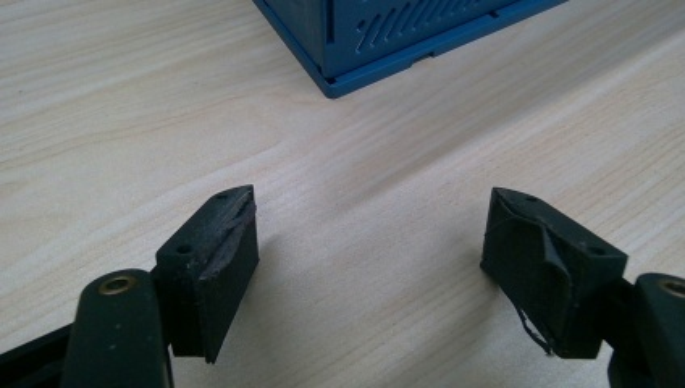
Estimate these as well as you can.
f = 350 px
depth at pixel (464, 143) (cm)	13
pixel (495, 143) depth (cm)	13
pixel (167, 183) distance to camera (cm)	12
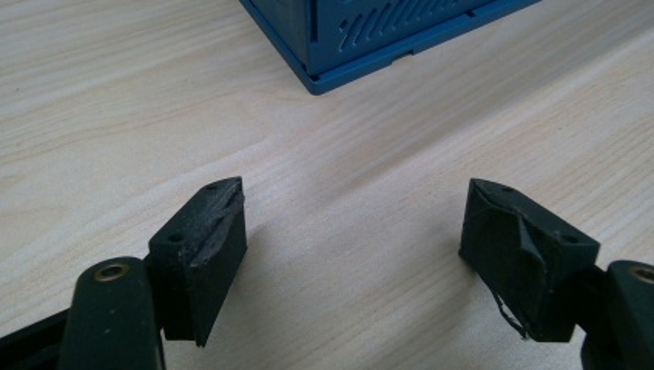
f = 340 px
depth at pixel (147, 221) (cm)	11
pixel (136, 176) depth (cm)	12
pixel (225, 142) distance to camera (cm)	12
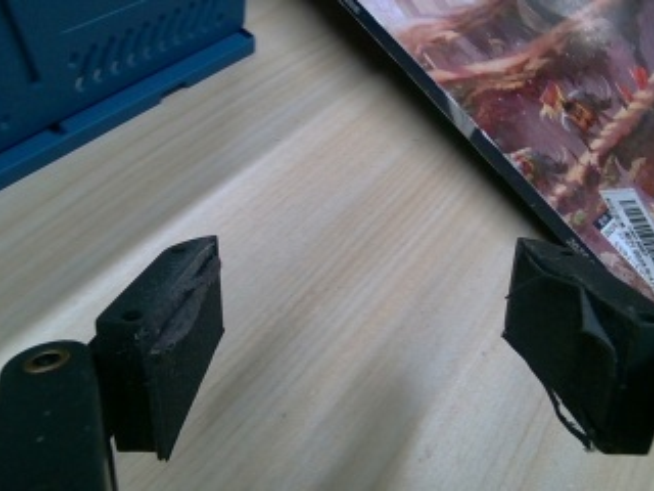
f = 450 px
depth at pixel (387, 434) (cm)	11
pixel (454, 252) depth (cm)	15
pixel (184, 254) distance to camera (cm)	8
